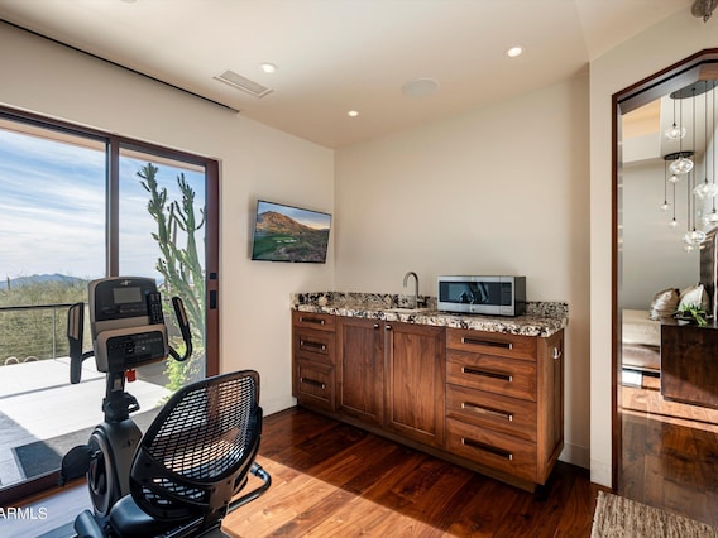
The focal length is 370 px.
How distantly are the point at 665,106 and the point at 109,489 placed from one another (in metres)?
5.75

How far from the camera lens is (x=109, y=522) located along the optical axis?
134 cm

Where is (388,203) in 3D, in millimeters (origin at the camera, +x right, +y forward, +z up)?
(289, 3566, 632)

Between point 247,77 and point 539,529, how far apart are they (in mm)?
3202

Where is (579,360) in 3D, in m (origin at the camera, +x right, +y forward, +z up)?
(1.50, 2.49, -0.62)

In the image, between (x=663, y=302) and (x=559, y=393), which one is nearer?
(x=559, y=393)

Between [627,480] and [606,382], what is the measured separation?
67 cm

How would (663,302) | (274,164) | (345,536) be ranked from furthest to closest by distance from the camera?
(663,302) > (274,164) > (345,536)

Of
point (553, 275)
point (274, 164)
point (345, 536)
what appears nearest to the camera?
point (345, 536)

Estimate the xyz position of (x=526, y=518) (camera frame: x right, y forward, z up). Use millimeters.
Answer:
(884, 1935, -1317)

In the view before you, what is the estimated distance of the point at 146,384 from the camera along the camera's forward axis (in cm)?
271

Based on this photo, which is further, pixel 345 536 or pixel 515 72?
pixel 515 72

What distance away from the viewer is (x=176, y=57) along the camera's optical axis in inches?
91.3

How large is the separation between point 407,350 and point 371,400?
0.56m

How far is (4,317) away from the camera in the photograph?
2104 millimetres

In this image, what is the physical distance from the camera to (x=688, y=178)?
5811mm

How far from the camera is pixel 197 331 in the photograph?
115 inches

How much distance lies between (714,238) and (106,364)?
6.14 metres

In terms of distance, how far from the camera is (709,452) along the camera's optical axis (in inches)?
103

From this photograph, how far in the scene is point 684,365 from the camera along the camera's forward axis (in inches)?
142

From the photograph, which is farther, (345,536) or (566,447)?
(566,447)

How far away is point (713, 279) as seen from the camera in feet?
14.7

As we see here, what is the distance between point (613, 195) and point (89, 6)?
303 cm
